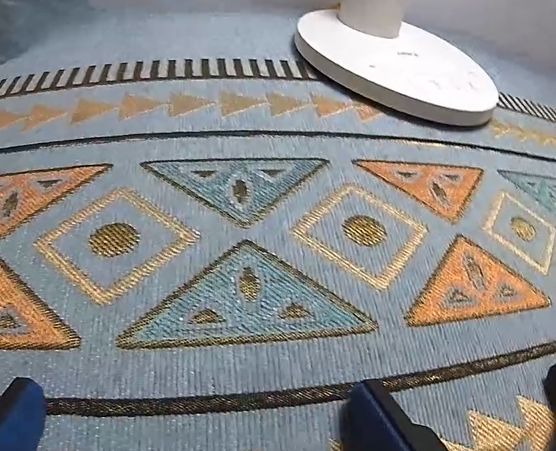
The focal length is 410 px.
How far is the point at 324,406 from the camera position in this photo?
0.384 ft

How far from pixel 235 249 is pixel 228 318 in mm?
29

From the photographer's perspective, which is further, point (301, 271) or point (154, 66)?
point (154, 66)

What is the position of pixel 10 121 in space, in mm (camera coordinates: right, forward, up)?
(-146, 189, 64)

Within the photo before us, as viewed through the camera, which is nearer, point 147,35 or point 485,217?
point 485,217

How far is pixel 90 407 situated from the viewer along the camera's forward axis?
0.337ft

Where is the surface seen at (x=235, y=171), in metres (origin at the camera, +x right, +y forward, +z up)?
(-0.019, 0.181, 0.024)

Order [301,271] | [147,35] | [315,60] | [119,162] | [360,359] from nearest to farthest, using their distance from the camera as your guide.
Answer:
[360,359] < [301,271] < [119,162] < [315,60] < [147,35]

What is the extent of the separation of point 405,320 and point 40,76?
0.254 metres

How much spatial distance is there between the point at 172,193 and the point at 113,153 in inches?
1.60

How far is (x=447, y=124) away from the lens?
0.246 m

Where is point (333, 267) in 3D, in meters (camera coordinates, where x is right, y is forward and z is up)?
(0.021, 0.154, -0.015)

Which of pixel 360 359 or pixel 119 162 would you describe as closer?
pixel 360 359

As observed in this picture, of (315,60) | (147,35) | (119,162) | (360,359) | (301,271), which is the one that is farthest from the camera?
(147,35)

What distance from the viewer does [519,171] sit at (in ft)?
0.757

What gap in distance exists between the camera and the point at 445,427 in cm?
11.7

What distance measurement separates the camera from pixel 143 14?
30.0 centimetres

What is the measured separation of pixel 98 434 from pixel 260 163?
0.435 ft

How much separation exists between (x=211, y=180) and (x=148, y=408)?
0.100 metres

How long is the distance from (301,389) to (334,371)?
0.013 metres

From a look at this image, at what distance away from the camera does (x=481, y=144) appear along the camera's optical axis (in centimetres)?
24.0

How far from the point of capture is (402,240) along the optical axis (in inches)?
6.68

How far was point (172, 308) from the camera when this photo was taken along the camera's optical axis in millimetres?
131
